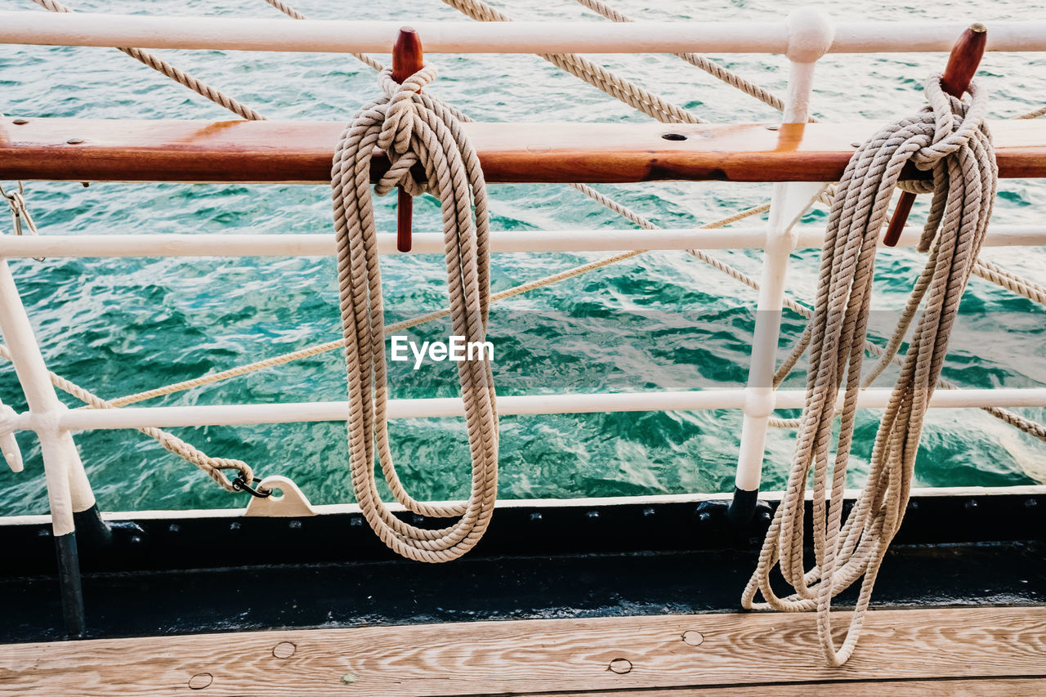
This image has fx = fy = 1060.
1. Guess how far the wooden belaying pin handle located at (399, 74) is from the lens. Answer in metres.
1.60
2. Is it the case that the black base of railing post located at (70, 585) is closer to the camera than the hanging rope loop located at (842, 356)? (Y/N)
N.
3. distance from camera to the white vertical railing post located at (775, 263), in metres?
2.11
